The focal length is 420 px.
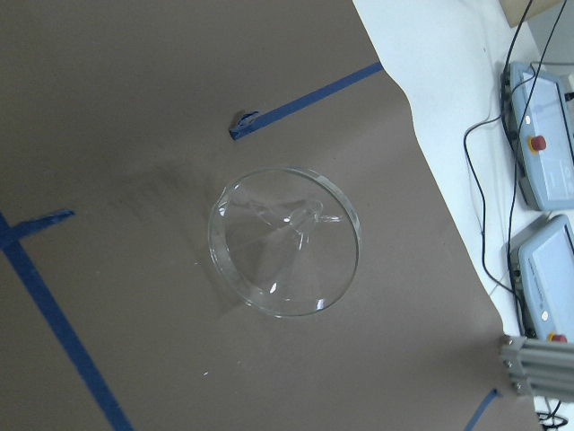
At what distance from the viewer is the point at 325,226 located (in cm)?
38.8

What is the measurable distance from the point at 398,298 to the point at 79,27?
36.6cm

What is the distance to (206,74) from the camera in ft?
1.127

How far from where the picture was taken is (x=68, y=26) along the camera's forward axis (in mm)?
289

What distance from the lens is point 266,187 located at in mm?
359

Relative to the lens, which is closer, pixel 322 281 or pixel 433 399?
pixel 322 281

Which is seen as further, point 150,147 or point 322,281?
point 322,281

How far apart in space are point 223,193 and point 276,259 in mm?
72

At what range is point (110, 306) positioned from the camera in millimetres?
276

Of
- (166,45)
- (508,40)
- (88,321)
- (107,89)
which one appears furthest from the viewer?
(508,40)

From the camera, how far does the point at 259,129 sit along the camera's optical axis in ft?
1.194

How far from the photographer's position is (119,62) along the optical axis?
12.02 inches

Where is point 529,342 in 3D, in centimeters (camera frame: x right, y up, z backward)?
(29.0, -15.0, -49.7)

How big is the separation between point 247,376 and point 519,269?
598mm

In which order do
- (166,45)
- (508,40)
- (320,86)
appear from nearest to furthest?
(166,45) → (320,86) → (508,40)

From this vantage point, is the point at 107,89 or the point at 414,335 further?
the point at 414,335

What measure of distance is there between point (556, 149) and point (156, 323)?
2.907ft

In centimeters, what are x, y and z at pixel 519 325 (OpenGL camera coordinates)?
(41.3, -19.2, -73.7)

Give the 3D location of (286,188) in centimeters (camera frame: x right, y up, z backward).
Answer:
(-0.1, 2.6, -37.0)

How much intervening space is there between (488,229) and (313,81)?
481 mm

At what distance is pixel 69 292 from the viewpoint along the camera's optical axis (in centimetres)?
26.4

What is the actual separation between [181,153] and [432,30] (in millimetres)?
594

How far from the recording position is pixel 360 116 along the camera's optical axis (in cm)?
43.5
